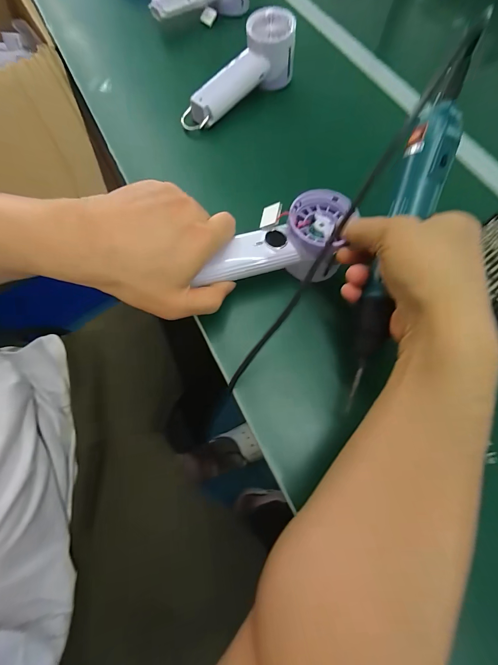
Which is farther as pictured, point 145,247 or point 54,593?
point 54,593

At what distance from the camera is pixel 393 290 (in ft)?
0.657

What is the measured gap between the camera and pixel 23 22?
2.270ft

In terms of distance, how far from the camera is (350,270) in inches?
9.05

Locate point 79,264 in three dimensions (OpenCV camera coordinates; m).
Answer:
(-0.119, -0.049, 0.213)

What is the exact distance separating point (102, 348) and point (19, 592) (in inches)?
11.74

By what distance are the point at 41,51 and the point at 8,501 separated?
621mm

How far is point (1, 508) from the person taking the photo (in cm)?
25.2

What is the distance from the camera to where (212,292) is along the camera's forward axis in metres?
0.255

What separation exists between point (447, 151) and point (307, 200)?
0.110m

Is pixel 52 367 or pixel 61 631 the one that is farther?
pixel 52 367

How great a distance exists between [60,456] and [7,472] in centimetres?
7.0

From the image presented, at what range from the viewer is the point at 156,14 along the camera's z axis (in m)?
0.465

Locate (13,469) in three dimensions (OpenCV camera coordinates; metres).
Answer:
(-0.207, 0.120, 0.270)

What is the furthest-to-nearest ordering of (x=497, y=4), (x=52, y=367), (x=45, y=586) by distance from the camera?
(x=497, y=4), (x=52, y=367), (x=45, y=586)

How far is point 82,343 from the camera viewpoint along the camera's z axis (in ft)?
1.534

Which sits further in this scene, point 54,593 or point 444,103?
point 54,593

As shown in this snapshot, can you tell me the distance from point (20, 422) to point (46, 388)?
0.306ft

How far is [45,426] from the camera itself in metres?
0.343

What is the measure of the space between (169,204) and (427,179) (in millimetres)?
193

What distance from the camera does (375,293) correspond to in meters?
0.222

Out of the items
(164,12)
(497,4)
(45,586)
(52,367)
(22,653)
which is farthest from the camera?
(497,4)

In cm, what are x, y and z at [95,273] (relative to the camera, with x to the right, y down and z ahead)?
(-11.0, -4.4, 21.7)
